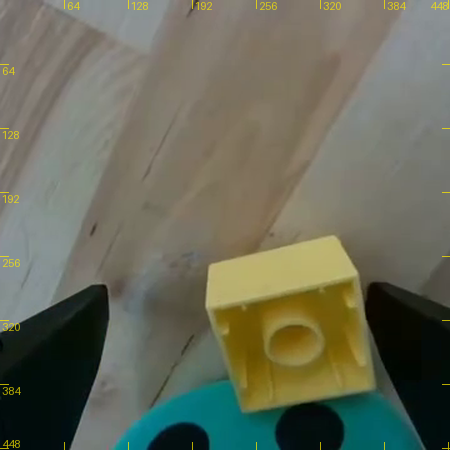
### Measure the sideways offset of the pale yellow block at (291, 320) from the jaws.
Right 0.8 cm

